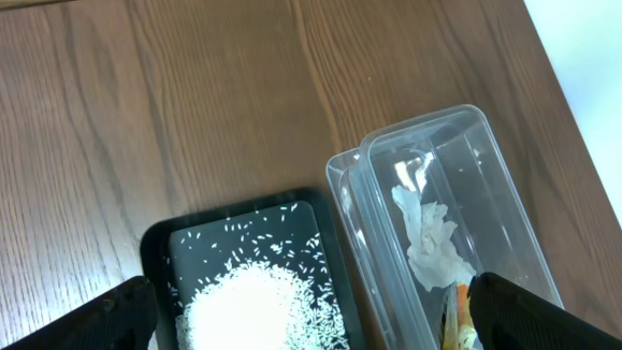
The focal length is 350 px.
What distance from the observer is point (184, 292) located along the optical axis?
0.361 metres

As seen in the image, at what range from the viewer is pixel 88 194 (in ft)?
1.200

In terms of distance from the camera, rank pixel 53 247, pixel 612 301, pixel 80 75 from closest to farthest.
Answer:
pixel 53 247 < pixel 80 75 < pixel 612 301

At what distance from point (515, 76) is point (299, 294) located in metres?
0.421

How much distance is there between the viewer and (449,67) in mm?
474

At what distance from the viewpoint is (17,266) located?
1.124ft

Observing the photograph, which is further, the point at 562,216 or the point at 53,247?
the point at 562,216

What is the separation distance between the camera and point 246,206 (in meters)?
0.387

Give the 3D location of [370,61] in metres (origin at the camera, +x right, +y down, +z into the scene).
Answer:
(0.077, -0.148, 0.454)

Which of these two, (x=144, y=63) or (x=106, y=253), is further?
(x=144, y=63)

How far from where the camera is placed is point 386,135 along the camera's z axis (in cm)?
32.1

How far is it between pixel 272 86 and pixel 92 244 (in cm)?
26.1

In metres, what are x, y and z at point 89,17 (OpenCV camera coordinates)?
(-0.258, -0.184, 0.400)

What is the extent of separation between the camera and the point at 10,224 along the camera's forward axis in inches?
13.71

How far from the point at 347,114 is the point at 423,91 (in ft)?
0.368

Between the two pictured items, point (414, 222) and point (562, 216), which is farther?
point (562, 216)

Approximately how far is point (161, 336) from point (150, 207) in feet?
0.429

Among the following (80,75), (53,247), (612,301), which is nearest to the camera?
(53,247)

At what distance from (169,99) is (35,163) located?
5.95 inches

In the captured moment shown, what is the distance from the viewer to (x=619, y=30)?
420mm

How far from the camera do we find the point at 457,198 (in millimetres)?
412

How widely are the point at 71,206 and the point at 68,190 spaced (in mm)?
18

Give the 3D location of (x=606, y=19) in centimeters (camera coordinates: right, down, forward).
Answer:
(37.1, -19.5, 43.1)
